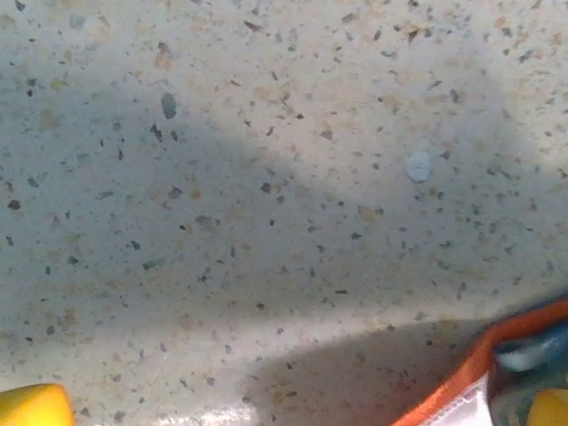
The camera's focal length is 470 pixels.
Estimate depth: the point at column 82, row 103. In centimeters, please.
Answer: 10.7 cm.
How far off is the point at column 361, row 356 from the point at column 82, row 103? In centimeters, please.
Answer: 9.4 cm.
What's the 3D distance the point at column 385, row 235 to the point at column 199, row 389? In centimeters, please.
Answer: 6.3 cm.
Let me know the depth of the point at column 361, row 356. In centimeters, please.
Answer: 12.6 cm.
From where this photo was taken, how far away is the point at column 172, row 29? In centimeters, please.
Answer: 10.9 cm.
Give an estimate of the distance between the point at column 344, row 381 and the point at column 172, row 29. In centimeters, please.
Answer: 9.8 cm.
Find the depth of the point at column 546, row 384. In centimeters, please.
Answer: 12.1 cm.
